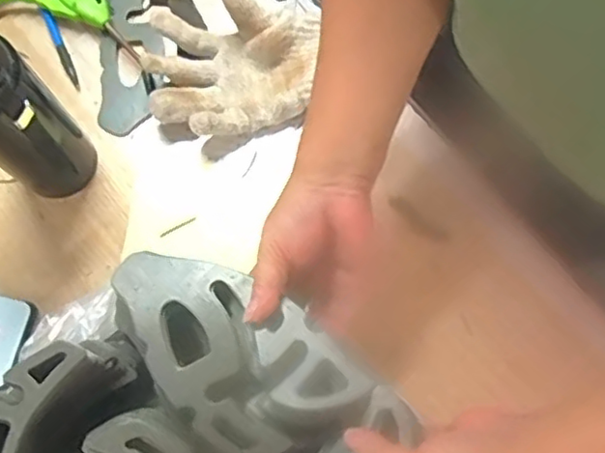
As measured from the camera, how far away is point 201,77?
0.600 meters

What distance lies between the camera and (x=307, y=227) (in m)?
0.434

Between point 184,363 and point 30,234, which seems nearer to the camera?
point 184,363

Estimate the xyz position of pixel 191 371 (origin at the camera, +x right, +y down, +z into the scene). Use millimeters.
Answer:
(-77, 100, 434)

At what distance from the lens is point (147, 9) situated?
0.646 meters

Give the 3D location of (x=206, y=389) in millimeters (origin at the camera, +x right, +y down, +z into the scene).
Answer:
(-66, 112, 429)

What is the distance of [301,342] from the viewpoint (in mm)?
433

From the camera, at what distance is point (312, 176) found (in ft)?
1.413

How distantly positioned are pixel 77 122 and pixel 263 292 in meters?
0.297

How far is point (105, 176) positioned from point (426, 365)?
0.351 meters

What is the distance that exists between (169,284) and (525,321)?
1.138ft

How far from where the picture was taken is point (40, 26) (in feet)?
2.105

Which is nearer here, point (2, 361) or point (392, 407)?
point (392, 407)

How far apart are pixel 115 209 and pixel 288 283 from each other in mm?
234

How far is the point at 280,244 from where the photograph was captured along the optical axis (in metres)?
0.436

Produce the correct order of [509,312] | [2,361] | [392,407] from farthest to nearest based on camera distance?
[509,312] > [2,361] > [392,407]

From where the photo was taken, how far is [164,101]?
585mm

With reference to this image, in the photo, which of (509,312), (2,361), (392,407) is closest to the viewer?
(392,407)

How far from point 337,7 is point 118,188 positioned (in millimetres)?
294

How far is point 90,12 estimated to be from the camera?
62.7 cm

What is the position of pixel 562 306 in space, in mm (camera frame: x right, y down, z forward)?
(249, 77, 612)

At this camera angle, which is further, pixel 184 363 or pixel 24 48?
pixel 24 48

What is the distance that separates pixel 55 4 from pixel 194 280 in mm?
343
